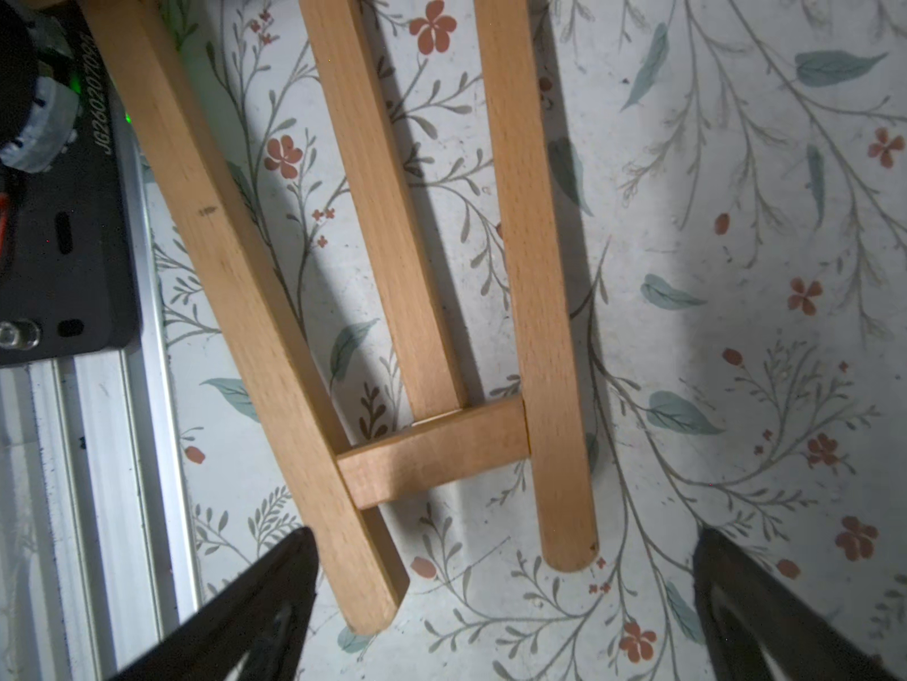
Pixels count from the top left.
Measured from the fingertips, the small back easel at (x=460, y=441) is 39 mm away.
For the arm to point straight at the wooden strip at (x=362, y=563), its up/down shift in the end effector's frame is 31 mm down.
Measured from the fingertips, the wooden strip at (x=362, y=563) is 61 mm away.
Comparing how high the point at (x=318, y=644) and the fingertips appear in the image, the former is lower.
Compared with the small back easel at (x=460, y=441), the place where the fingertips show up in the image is lower.
